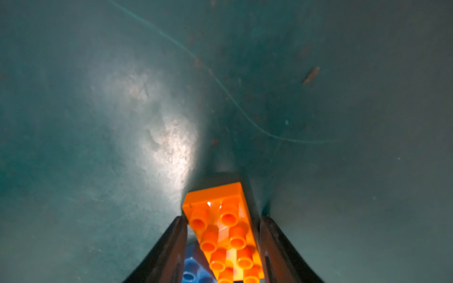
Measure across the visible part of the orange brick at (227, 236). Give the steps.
Actual size ≈ 2.8 cm
Opposite edges: (199, 243), (252, 230)
Size in the image = sqrt((252 - 199)^2 + (243 - 230)^2) = 55 px
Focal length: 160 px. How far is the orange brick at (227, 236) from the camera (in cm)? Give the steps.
Depth = focal length * actual size / size in the image = 160 * 2.8 / 55 = 8.1 cm
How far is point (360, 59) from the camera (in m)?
0.061
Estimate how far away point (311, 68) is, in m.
0.063
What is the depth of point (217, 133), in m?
0.077
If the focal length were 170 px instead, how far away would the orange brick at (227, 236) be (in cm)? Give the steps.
Depth = focal length * actual size / size in the image = 170 * 2.8 / 55 = 8.7 cm
